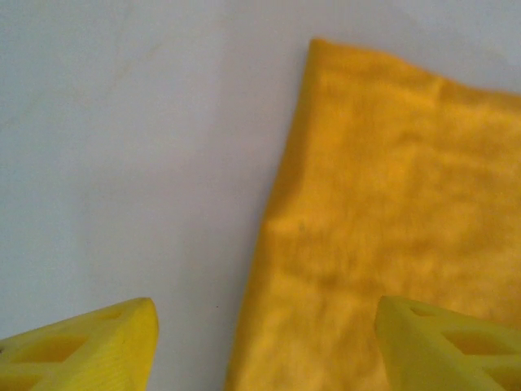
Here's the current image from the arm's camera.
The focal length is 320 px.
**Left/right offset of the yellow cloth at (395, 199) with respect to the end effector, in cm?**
Estimate: 5.7 centimetres to the right.

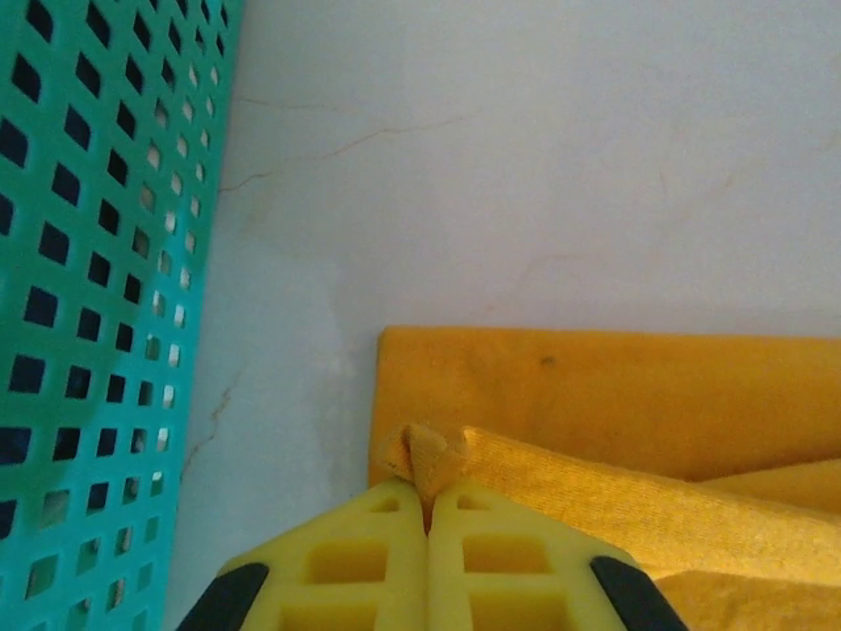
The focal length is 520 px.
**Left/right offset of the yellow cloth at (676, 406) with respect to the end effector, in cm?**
Estimate: 6.2 centimetres to the right.

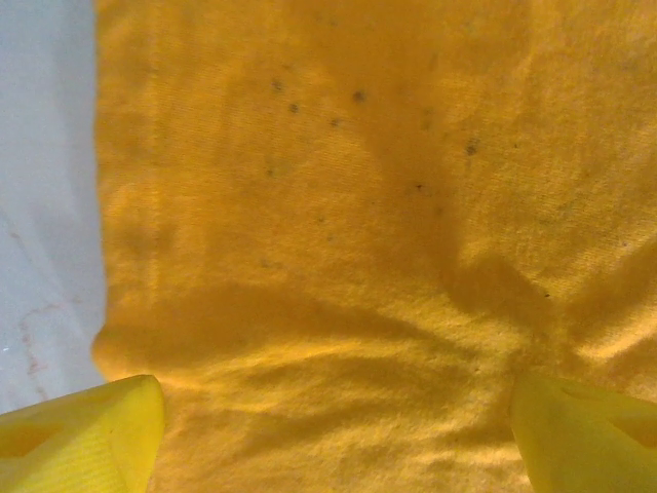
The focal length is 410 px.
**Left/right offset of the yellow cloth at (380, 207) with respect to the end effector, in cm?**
Estimate: 1.1 centimetres to the right.

